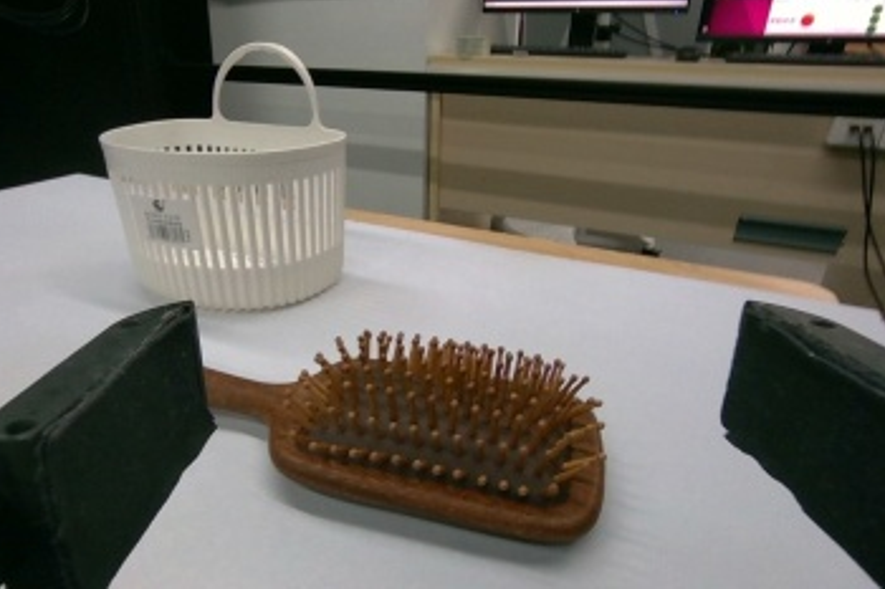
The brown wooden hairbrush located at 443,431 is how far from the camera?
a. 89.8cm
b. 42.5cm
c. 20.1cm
c. 20.1cm
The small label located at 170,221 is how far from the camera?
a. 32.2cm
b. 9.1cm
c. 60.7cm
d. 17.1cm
a. 32.2cm
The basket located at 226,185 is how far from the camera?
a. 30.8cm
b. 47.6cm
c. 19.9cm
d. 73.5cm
a. 30.8cm
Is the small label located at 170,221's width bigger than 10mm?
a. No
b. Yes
b. Yes
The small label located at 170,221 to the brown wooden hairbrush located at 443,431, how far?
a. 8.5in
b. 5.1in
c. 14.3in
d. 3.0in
a. 8.5in
